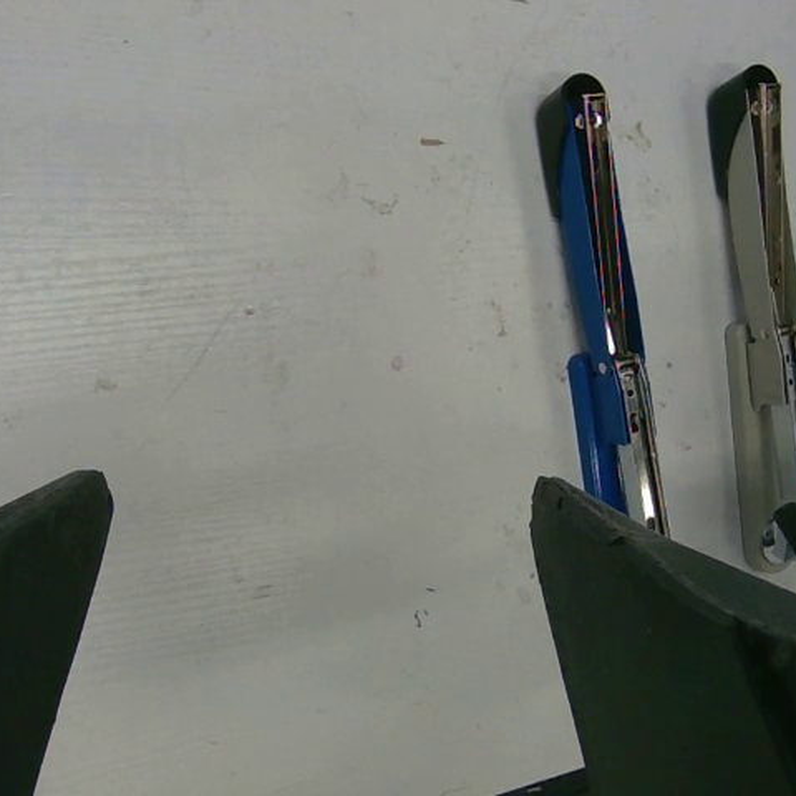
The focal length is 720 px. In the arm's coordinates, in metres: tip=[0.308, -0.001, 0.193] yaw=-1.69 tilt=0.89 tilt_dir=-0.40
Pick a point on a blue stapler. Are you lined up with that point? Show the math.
Blue stapler: at (612, 405)
Going straight down, the gripper lands at: (200, 425)
Gap right in the image ≈ 0.206 m
Gap up in the image ≈ 0.009 m
Image right, in the arm's axes = (cos(yaw), sin(yaw)) = (cos(-1.69), sin(-1.69)) = (-0.119, -0.993)
Image up, in the arm's axes = (-sin(yaw), cos(yaw)) = (0.993, -0.119)
Move = gap right · image right + gap up · image up = 0.206 · (-0.119, -0.993) + 0.009 · (0.993, -0.119) = (-0.016, -0.206) m
New position = tip + move = (0.308, -0.001) + (-0.016, -0.206) = (0.292, -0.207) m
Distance to move = √((-0.016)² + (-0.206)²) = 0.207 m
Lined up (within 0.02 m)? 0.207 ≥ 0.02, so no
